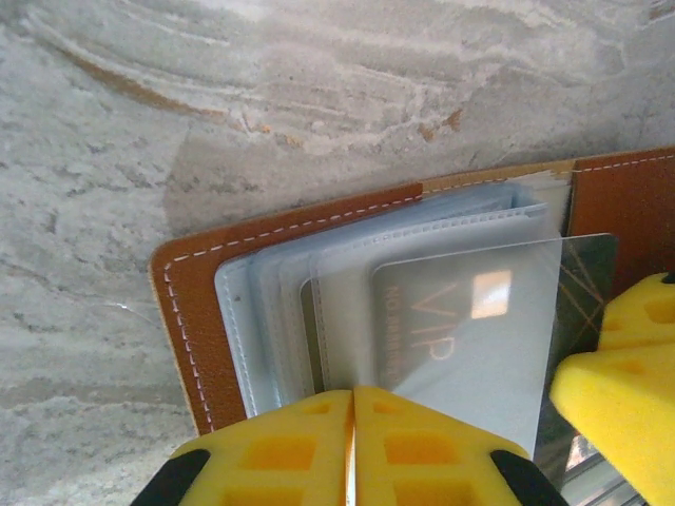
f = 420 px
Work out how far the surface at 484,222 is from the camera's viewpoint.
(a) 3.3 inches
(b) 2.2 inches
(a) 3.3 inches
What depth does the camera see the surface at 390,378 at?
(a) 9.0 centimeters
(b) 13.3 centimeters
(a) 9.0 centimeters
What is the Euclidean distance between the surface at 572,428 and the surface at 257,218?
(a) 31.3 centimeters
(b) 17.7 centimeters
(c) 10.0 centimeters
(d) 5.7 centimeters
(c) 10.0 centimeters
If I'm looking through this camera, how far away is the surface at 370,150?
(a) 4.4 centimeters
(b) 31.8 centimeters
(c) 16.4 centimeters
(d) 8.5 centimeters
(d) 8.5 centimeters
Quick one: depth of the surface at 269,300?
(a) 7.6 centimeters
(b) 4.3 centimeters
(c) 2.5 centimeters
(a) 7.6 centimeters
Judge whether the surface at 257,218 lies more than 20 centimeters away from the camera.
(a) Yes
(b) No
(b) No
